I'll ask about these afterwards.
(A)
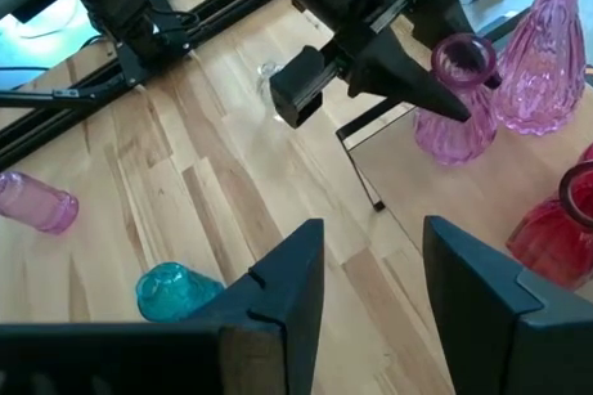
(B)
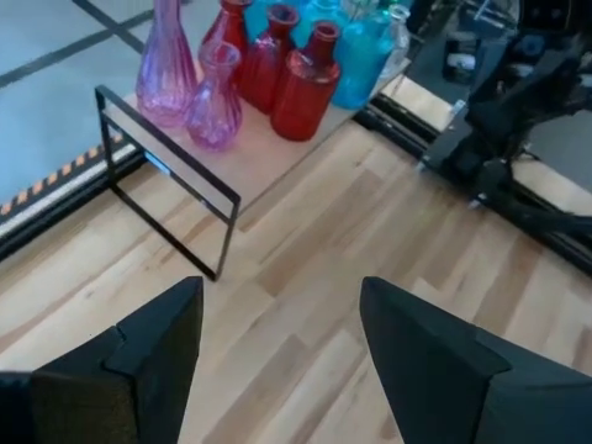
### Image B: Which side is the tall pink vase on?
left

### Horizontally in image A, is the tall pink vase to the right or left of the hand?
right

